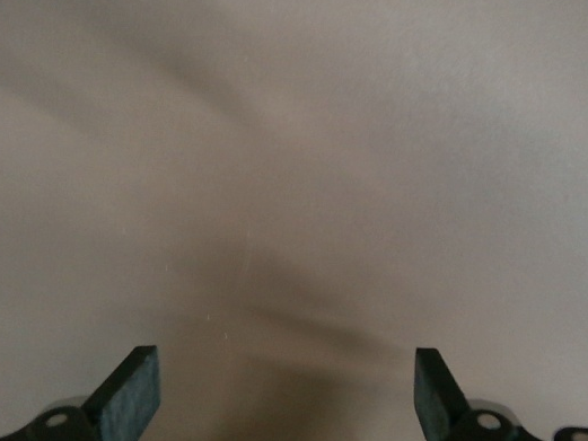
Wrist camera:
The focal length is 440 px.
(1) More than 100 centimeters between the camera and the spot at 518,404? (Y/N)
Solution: N
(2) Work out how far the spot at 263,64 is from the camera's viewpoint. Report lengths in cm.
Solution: about 25.9 centimeters
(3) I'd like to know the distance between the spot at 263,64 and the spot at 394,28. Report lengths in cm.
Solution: about 8.0 centimeters
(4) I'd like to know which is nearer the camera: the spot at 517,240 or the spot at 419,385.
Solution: the spot at 419,385
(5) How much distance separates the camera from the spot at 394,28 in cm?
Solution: about 25.1 centimeters
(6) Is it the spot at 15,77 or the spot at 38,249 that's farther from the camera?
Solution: the spot at 38,249
